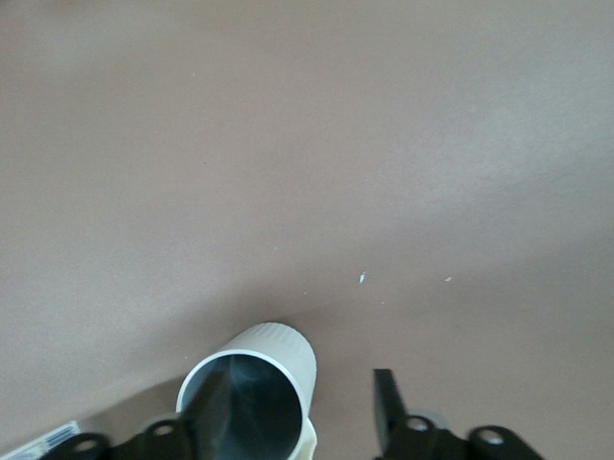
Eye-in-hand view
Question: How far must the end effector travel sideways and vertically to aim directly at the cup at (268, 396)? Give it in centimetres. Count left and up as positive.
Answer: 3.3, -7.7

Question: Along the approach axis only, how far from the fingertips to the cup at (268, 396)? Give it in centimetres.
Answer: 13.6

